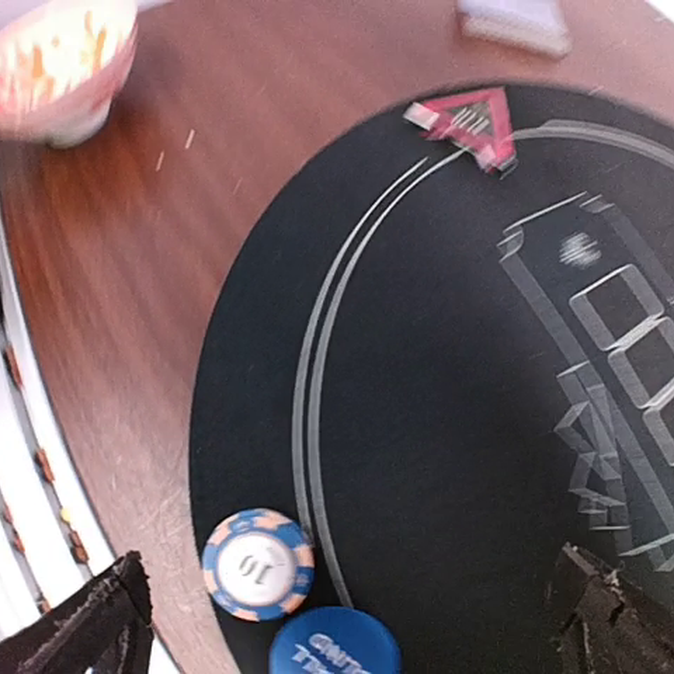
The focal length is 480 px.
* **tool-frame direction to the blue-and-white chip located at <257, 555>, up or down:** down
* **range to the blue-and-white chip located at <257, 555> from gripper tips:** 81 mm
